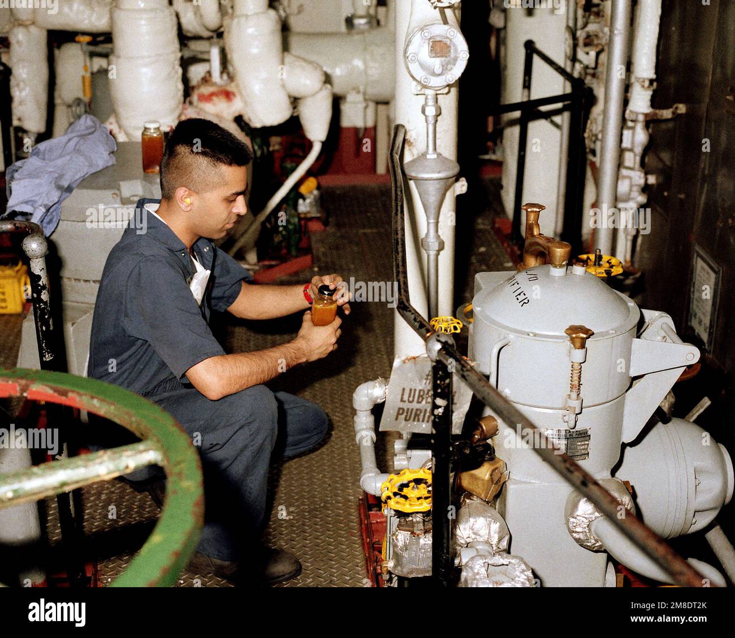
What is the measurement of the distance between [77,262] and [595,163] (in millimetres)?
2713

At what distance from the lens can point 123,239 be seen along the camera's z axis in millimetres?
2555

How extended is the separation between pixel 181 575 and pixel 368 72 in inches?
121

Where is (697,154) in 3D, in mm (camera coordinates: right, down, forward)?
(1265, -631, 3318)

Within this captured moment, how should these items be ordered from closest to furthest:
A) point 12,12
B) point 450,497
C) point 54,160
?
point 450,497, point 54,160, point 12,12

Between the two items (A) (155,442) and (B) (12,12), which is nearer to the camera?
(A) (155,442)

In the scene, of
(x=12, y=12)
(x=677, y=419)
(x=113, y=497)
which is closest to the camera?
(x=677, y=419)

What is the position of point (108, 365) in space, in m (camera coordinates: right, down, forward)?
(-0.78, 0.14, 2.59)

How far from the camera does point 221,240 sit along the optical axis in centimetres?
408

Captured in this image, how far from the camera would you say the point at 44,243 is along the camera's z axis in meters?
2.25

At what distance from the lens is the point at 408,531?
213 centimetres

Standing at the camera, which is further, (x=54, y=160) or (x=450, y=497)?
(x=54, y=160)

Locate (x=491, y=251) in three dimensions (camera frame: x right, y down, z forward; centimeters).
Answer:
(70, -38, 492)

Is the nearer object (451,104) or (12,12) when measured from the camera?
(451,104)

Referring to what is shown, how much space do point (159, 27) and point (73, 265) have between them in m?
1.31

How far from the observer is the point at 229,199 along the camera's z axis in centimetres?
255

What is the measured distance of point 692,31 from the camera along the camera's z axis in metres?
3.33

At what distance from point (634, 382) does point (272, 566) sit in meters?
1.21

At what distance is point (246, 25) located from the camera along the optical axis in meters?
4.14

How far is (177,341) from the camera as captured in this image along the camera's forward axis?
2.35 metres

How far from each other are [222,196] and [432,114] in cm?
72

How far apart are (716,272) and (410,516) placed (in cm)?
165
